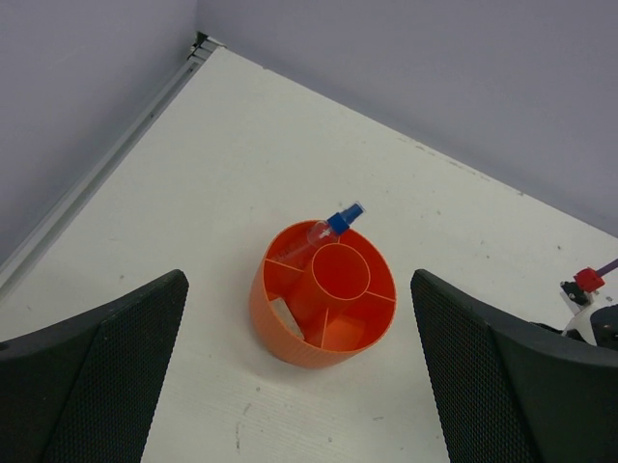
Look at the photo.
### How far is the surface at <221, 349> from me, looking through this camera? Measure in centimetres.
40.8 centimetres

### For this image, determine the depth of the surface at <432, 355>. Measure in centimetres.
12.6 centimetres

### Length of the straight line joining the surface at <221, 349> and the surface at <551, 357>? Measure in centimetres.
38.4 centimetres

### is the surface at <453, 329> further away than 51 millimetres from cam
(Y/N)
Y

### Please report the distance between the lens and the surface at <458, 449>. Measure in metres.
0.105 metres

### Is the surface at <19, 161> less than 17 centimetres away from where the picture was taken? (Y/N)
N

